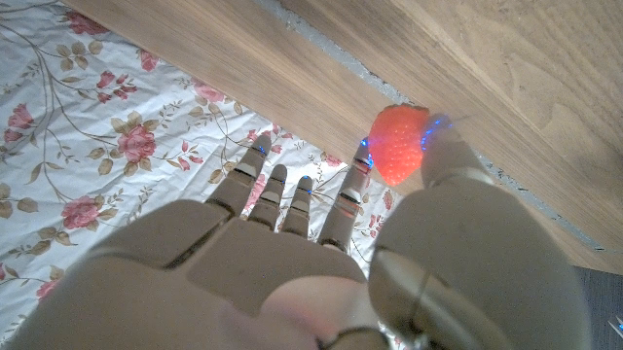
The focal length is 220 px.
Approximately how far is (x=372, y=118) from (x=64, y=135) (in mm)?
480

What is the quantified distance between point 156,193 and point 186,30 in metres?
0.252

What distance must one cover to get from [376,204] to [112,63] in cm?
58.1

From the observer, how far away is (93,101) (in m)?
0.360

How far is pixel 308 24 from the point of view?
0.211 metres

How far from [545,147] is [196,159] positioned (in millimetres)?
509

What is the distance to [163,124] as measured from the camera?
1.298 feet

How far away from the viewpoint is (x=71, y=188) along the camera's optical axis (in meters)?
0.345

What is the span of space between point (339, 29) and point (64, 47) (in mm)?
458

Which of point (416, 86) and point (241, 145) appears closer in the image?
point (416, 86)

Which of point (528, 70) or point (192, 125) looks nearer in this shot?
point (528, 70)

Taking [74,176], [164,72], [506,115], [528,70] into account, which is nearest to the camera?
[528,70]

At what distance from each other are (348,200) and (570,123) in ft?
0.777

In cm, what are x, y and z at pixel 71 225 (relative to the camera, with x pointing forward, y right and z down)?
(34.4, -38.4, 6.2)

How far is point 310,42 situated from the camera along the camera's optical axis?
22.9 cm

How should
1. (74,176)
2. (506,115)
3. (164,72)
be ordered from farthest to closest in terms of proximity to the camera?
(164,72)
(74,176)
(506,115)

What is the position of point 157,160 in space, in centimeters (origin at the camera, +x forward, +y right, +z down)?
(38.6, -28.0, -3.6)

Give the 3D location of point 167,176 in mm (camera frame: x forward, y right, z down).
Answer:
(394, -266, -10)

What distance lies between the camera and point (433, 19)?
0.166 metres

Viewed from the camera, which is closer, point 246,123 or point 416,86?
point 416,86

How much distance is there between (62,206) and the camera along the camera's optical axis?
1.119ft

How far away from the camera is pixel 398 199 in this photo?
0.578 m

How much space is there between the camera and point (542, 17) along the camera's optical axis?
0.140m
